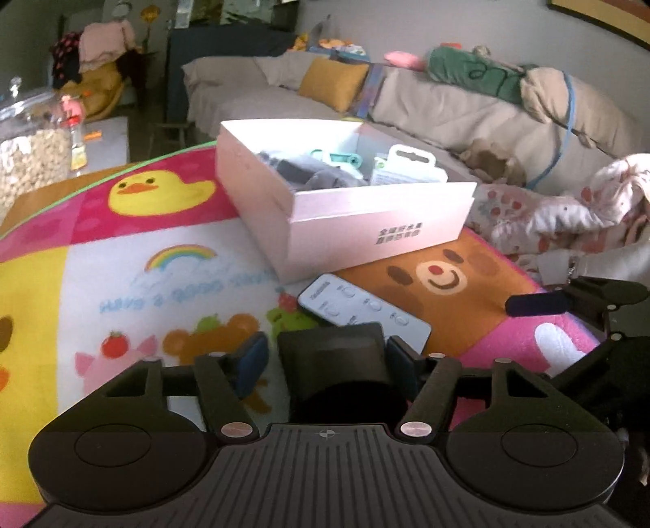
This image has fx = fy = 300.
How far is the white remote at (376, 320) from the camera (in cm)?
19.6
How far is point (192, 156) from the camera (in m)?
0.371
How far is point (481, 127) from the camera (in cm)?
86.4
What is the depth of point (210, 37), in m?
1.582
